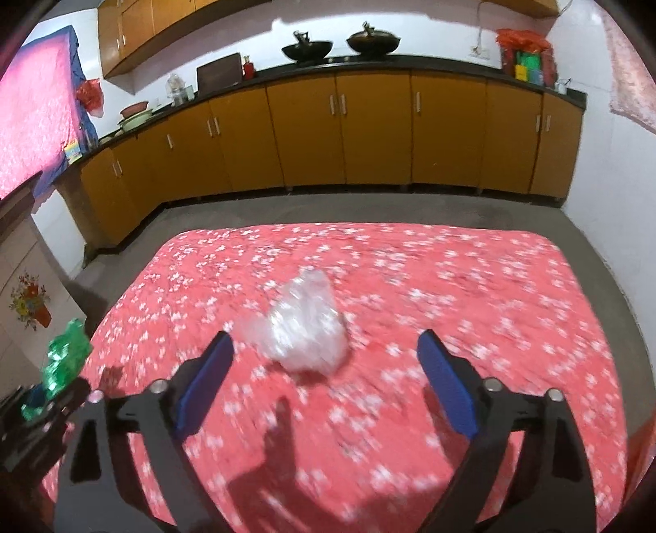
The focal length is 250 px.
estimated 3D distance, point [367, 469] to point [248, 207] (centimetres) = 157.9
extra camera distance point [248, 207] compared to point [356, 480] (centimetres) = 141.3
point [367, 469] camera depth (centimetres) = 10.6
